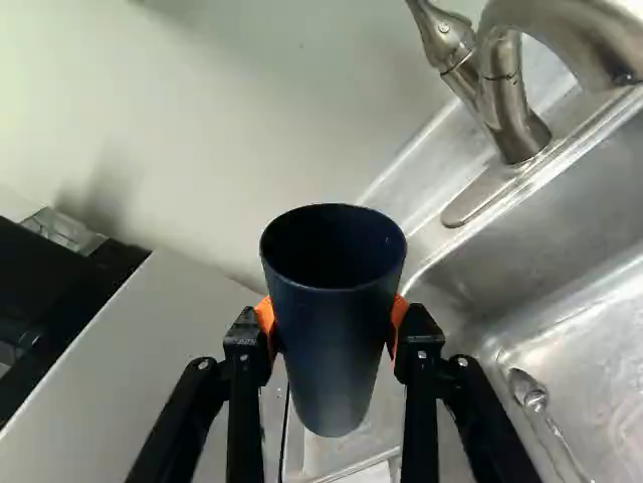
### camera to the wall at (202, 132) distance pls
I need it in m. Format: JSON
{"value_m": 0.382}

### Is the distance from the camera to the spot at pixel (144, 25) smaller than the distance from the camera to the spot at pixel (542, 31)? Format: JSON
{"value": false}

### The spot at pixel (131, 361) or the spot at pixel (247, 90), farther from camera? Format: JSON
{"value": "spot at pixel (247, 90)"}

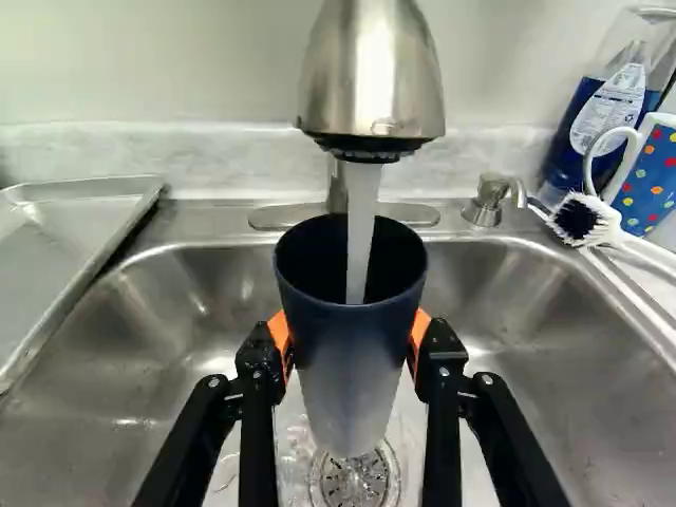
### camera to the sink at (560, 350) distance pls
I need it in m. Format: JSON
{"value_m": 0.315}

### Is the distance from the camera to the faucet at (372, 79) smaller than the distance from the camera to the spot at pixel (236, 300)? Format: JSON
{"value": true}

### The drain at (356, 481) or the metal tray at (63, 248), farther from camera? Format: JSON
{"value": "metal tray"}

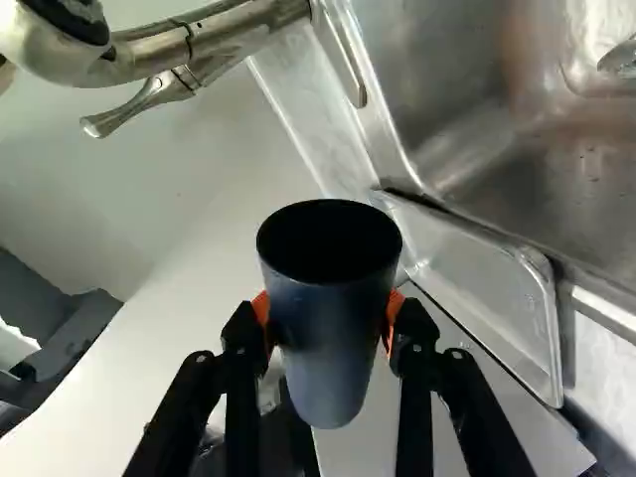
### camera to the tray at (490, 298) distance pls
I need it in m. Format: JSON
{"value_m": 0.307}

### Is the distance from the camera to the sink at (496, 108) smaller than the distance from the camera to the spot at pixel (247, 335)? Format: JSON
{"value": false}

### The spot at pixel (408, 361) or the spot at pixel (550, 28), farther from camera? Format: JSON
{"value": "spot at pixel (550, 28)"}

